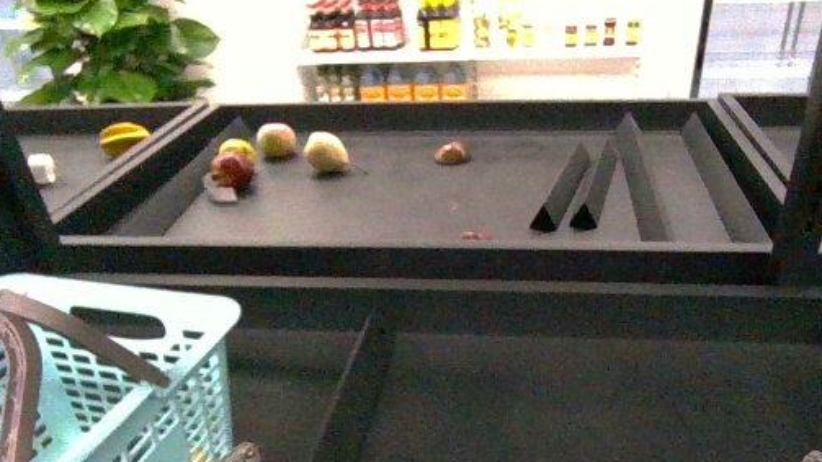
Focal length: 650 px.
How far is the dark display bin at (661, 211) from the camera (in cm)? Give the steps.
True span ≈ 113.4 cm
Edges: (136, 191), (767, 191)
Apparent span = 767 - 136 = 631 px
Depth = focal length * true span / apparent span = 650 * 113.4 / 631 = 116.8 cm
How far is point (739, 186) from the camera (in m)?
1.16
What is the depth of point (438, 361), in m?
0.80
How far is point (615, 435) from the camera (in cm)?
68.3
